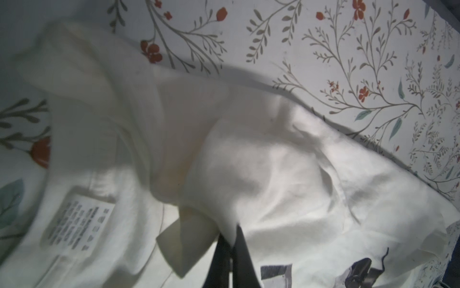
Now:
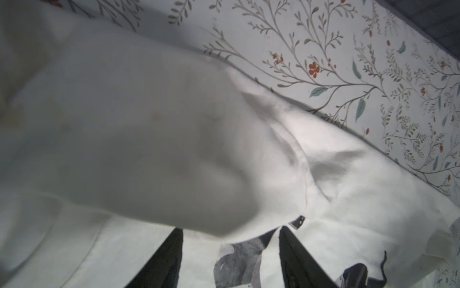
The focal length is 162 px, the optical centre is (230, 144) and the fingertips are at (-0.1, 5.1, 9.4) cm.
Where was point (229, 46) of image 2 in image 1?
[294, 79]
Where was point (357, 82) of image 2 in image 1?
[399, 102]
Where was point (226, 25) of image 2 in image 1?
[294, 57]
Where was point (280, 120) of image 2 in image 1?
[328, 151]
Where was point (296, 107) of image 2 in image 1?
[345, 136]
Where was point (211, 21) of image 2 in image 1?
[282, 55]
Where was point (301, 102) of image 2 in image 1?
[346, 127]
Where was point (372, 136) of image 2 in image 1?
[400, 153]
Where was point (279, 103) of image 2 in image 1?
[331, 135]
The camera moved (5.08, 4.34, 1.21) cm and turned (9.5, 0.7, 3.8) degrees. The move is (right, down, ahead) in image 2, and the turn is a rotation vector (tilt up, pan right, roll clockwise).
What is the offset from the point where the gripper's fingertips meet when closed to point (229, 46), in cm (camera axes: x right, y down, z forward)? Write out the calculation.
In image 1: (294, 79)
Lens distortion: small
Without the rotation = (294, 79) rotated by (-9.5, -0.7, -3.8) degrees = (285, 105)
Parallax in y = 105 − 46 = 59 px
Pixels from centre = 105 − 144 = -39 px
Depth = (focal length × move down − pixels from centre × move ahead) / parallax = (162 × 4.34 − (-39) × 1.21) / 59 = (703.08 − (-47.19)) / 59 = 750.27 / 59 = 12.7 cm
Right of the camera ≈ -0.1 cm
Down from the camera ≈ -7.1 cm
Offset = (right, down, depth) − fingertips = (-0.1, -7.1, 12.7) − (-0.1, 5.1, 9.4) = (0.0, -12.2, 3.3) cm
Is that point where the fingertips would close? no
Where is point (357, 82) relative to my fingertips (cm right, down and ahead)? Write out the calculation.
In image 1: (399, 102)
Lens distortion: small
Without the rotation = (399, 102) rotated by (-9.5, -0.7, -3.8) degrees = (387, 120)
Parallax in y = 120 − 82 = 38 px
Pixels from centre = 120 − 144 = -24 px
Depth = (focal length × move down − pixels from centre × move ahead) / parallax = (162 × 4.34 − (-24) × 1.21) / 38 = (703.08 − (-29.04)) / 38 = 732.12 / 38 = 19.3 cm
Right of the camera ≈ 15.3 cm
Down from the camera ≈ -6.9 cm
Offset = (right, down, depth) − fingertips = (15.3, -6.9, 19.3) − (-0.1, 5.1, 9.4) = (15.4, -12.0, 9.9) cm
Is that point where the fingertips would close? no
